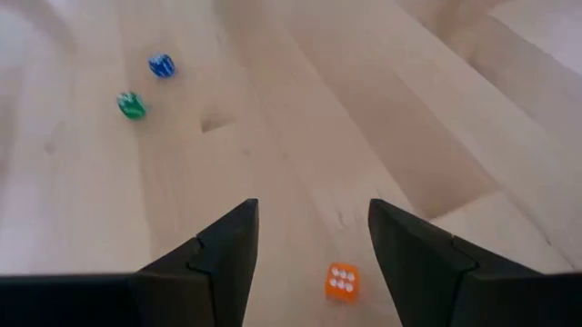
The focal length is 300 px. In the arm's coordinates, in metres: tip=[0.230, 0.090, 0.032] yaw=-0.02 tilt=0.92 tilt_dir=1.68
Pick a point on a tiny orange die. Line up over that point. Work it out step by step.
Tiny orange die: at (342, 281)
Going straight down, the gripper lands at: (326, 248)
Gap right in the picture ≈ 0.006 m
Gap up in the picture ≈ -0.018 m
Picture right, in the arm's axes = (cos(yaw), sin(yaw)) = (cos(-0.02), sin(-0.02)) = (1.000, -0.020)
Picture up, in the arm's axes = (-sin(yaw), cos(yaw)) = (0.020, 1.000)
Move = gap right × picture right + gap up × picture up = 0.006 × (1.000, -0.020) + (-0.018) × (0.020, 1.000) = (0.006, -0.018) m
Target = tip + move = (0.230, 0.090) + (0.006, -0.018) = (0.236, 0.072) m
Length of the move = √(0.006² + (-0.018)²) = 0.019 m
Already lined up (within 0.02 m)? 0.019 < 0.02, so yes
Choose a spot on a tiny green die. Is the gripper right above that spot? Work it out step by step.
Tiny green die: at (131, 105)
Going straight down, the gripper lands at: (326, 248)
Gap right in the picture ≈ -0.134 m
Gap up in the picture ≈ 0.104 m
Picture right, in the arm's axes = (cos(yaw), sin(yaw)) = (cos(-0.02), sin(-0.02)) = (1.000, -0.020)
Picture up, in the arm's axes = (-sin(yaw), cos(yaw)) = (0.020, 1.000)
Move = gap right × picture right + gap up × picture up = -0.134 × (1.000, -0.020) + 0.104 × (0.020, 1.000) = (-0.132, 0.107) m
Target = tip + move = (0.230, 0.090) + (-0.132, 0.107) = (0.098, 0.197) m
Length of the move = √((-0.132)² + 0.107²) = 0.170 m
Lined up (within 0.02 m)? 0.170 ≥ 0.02, so no
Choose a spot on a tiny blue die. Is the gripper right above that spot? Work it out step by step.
Tiny blue die: at (162, 66)
Going straight down, the gripper lands at: (326, 248)
Gap right in the picture ≈ -0.121 m
Gap up in the picture ≈ 0.144 m
Picture right, in the arm's axes = (cos(yaw), sin(yaw)) = (cos(-0.02), sin(-0.02)) = (1.000, -0.020)
Picture up, in the arm's axes = (-sin(yaw), cos(yaw)) = (0.020, 1.000)
Move = gap right × picture right + gap up × picture up = -0.121 × (1.000, -0.020) + 0.144 × (0.020, 1.000) = (-0.118, 0.146) m
Target = tip + move = (0.230, 0.090) + (-0.118, 0.146) = (0.112, 0.236) m
Length of the move = √((-0.118)² + 0.146²) = 0.188 m
Lined up (within 0.02 m)? 0.188 ≥ 0.02, so no
